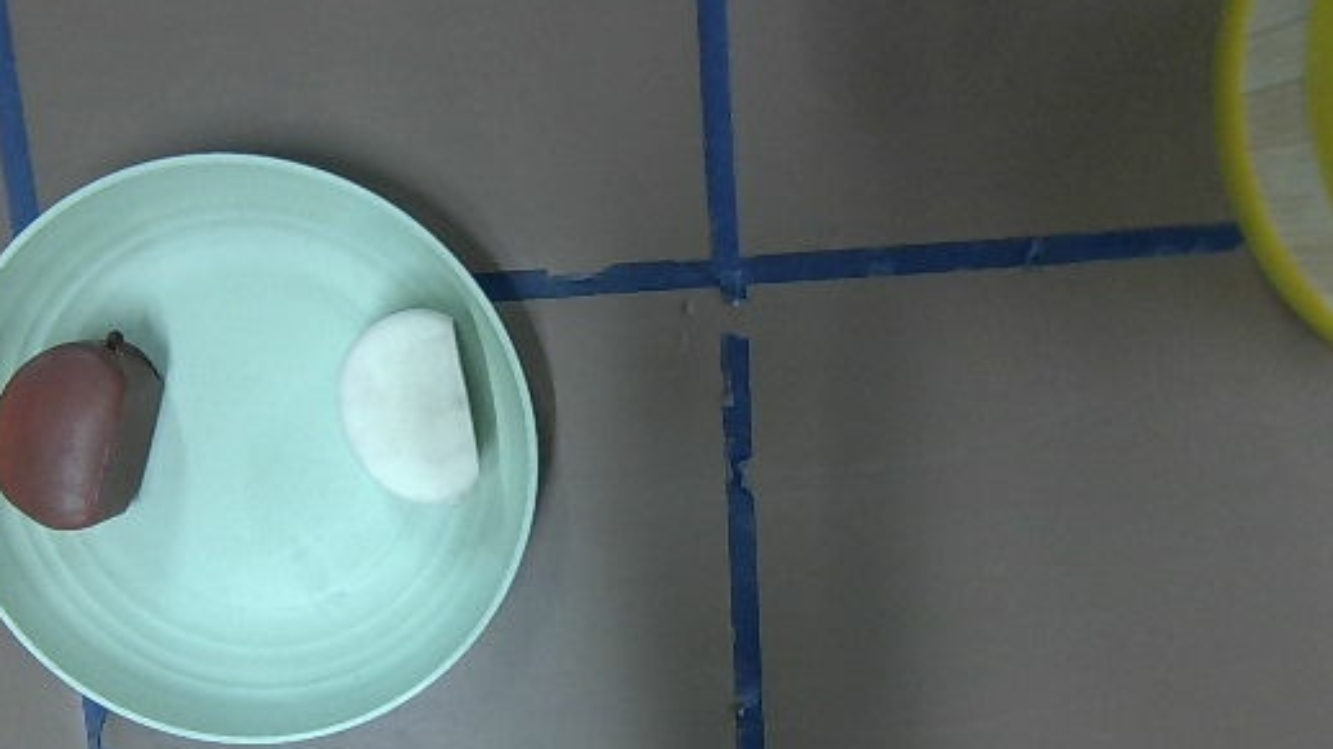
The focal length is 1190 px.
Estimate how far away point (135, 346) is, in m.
0.411
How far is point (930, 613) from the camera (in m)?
0.440
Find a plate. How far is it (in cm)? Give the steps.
Pixel: (266, 601)
Edge pixels: (238, 155), (238, 742)
Size in the image = 742 - 155 = 587 px
Physical size: about 20.0 cm
Distance = focal length * physical size / size in the image = 1190 * 20.0 / 587 = 40.5 cm
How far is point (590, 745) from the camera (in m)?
0.449
